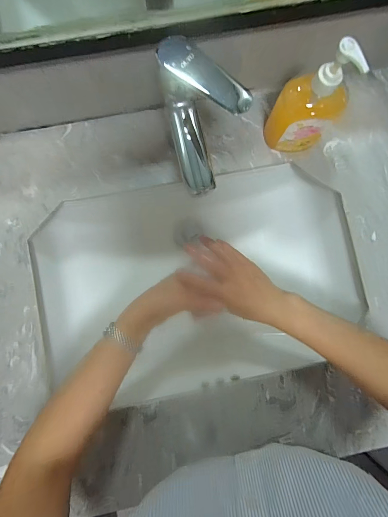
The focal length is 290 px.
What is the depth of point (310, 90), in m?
0.362
